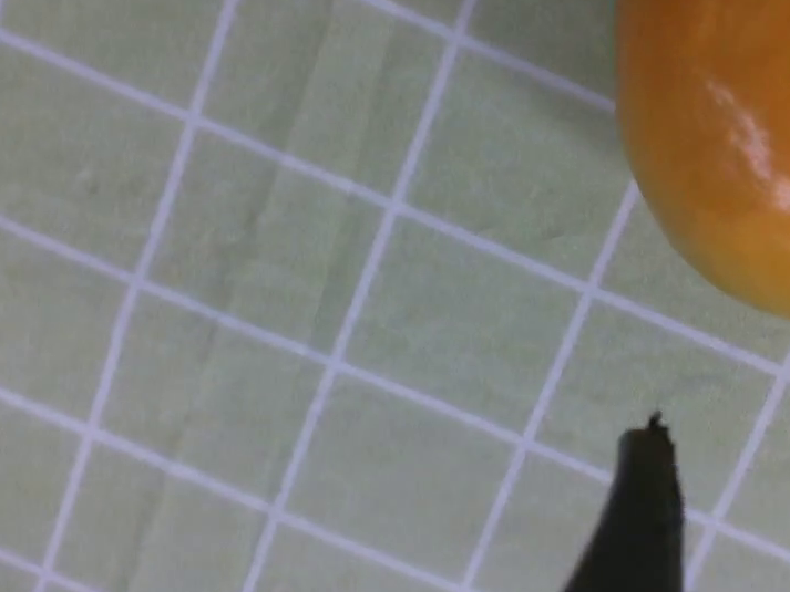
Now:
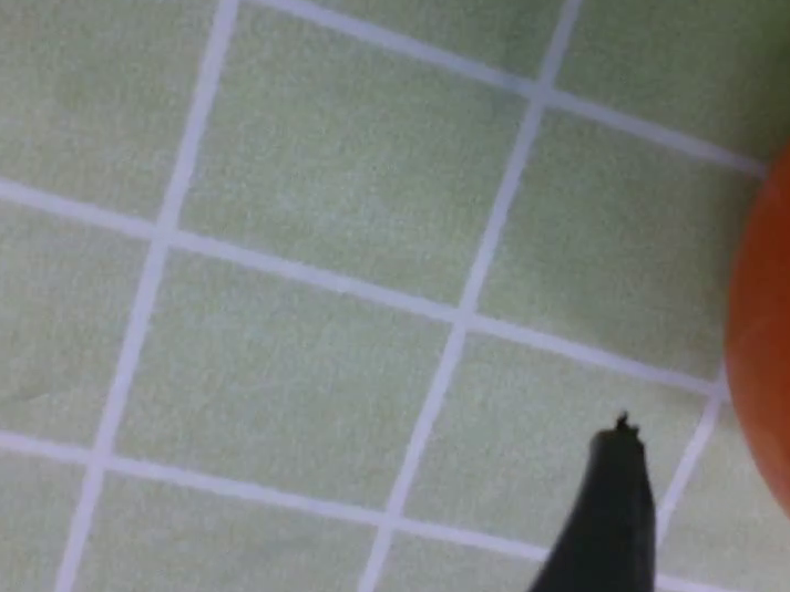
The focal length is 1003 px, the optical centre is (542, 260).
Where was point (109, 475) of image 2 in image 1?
[594, 302]
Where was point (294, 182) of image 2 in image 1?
hidden
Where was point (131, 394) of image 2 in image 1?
[618, 243]
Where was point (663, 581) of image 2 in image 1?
out of view
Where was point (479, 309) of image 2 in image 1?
out of view
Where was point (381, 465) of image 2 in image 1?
[786, 325]
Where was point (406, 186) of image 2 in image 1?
out of view
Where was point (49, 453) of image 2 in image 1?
[557, 279]
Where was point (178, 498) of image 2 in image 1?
[637, 327]
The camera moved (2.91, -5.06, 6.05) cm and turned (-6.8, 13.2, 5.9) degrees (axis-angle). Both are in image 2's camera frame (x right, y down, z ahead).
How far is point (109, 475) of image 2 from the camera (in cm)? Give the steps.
In image 1: (594, 302)
Lens distortion: small
Without the rotation = (594, 302) rotated by (6.8, -13.2, -5.9) degrees = (359, 189)
Parallax in y = 189 - 475 = -286 px
Pixels from centre = 189 - 260 = -71 px
Depth = (focal length × move down - pixels from centre × move ahead) / parallax = (1003 × (-5.06) - (-71) × 6.05) / (-286) = (-5075.18 - (-429.55)) / (-286) = -4645.63 / (-286) = 16.2 cm
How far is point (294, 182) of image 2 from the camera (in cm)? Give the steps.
In image 1: hidden, so can't triangulate
Depth by eye ≈ 15.5 cm
